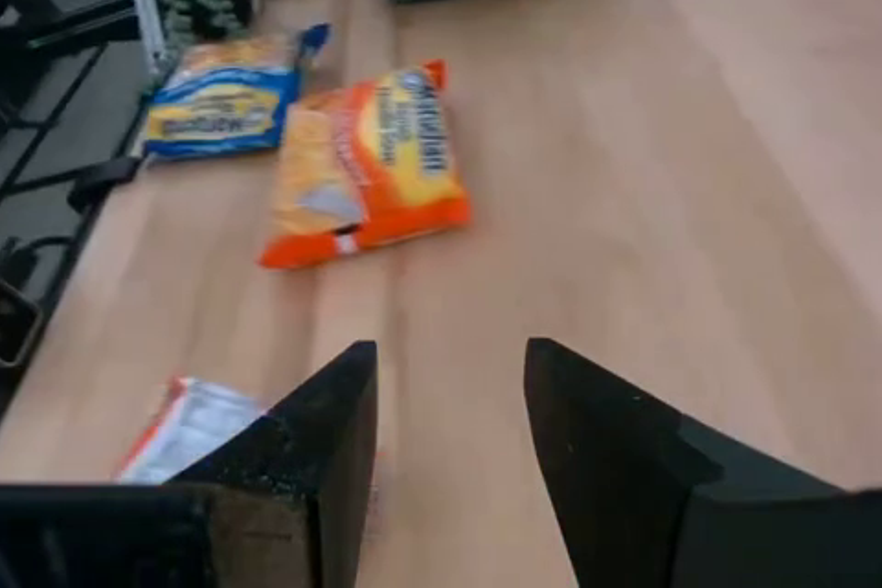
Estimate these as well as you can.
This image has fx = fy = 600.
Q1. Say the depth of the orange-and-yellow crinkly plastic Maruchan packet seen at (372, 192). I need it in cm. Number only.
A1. 31.2

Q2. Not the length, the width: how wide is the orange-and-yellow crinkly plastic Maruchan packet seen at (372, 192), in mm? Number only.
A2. 100

